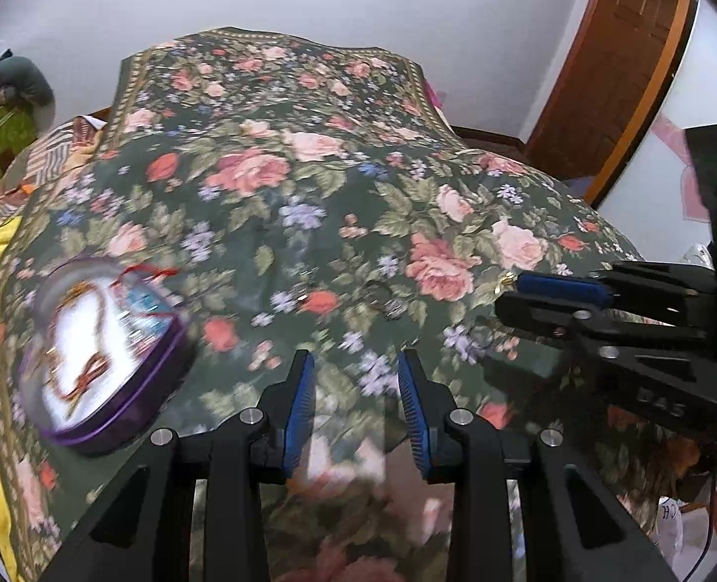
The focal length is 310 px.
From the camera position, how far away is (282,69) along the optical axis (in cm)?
51.3

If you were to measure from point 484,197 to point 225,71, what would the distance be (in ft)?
1.87

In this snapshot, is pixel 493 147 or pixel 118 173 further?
pixel 493 147

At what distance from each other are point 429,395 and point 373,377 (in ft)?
0.22

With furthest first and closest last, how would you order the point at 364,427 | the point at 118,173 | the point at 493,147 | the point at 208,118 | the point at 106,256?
the point at 493,147
the point at 208,118
the point at 118,173
the point at 106,256
the point at 364,427

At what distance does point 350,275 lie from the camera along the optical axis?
0.20 metres

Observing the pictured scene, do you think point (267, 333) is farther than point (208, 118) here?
No

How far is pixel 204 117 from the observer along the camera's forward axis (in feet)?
1.34

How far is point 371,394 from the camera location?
0.489 feet

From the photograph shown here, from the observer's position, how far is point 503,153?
1.82m

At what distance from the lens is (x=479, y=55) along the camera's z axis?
128.0 centimetres

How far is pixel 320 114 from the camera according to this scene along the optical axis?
1.171 ft

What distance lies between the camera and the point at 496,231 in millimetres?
223

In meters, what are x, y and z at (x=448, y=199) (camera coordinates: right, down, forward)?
(0.076, -0.077, 0.241)

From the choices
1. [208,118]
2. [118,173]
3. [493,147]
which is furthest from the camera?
[493,147]

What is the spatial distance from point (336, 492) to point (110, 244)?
0.710ft

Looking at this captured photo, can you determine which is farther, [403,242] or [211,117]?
[211,117]

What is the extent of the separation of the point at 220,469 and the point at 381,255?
0.17 m

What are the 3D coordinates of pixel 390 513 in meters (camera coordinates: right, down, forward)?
(0.014, 0.100, 0.110)

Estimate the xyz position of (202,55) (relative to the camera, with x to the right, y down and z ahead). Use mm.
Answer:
(-325, -486, 428)

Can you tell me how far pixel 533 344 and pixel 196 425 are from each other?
19.3cm

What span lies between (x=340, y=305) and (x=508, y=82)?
2.13 meters

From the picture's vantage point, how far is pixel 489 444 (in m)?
0.07
